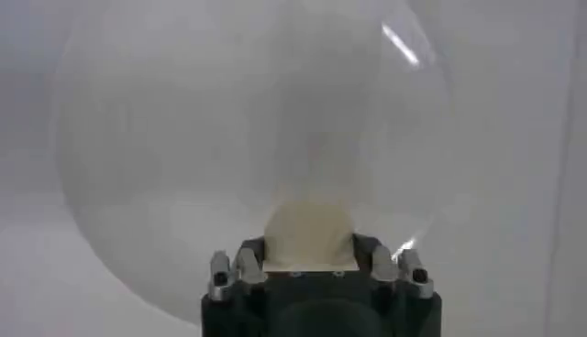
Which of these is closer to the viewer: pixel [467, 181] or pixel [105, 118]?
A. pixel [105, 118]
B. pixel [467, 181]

A

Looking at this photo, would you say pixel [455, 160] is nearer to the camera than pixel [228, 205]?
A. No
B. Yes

A

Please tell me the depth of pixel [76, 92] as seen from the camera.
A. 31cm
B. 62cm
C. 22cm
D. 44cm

C

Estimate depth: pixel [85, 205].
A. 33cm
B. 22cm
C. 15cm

B

